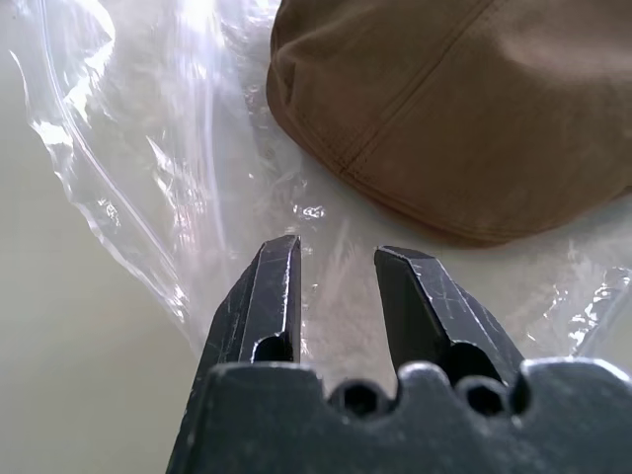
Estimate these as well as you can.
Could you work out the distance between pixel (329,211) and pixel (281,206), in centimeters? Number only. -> 1.9
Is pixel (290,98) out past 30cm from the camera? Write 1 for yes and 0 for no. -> 0
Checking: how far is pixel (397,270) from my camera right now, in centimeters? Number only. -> 8.2
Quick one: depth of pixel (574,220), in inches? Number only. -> 6.7
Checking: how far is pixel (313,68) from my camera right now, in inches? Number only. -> 6.3
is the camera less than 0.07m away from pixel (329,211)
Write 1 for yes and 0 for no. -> 0
